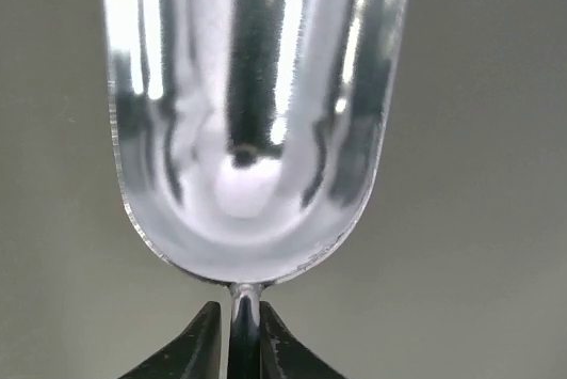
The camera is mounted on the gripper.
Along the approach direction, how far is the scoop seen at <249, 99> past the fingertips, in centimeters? 2cm
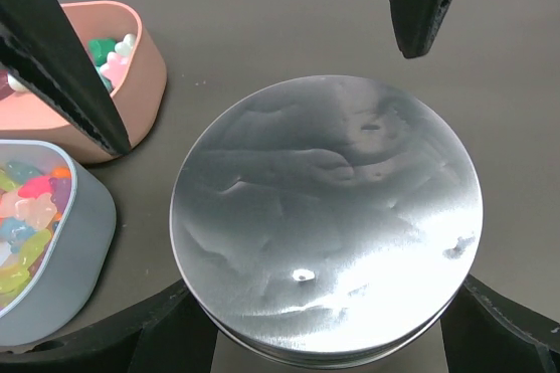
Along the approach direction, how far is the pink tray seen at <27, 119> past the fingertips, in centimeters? 15cm
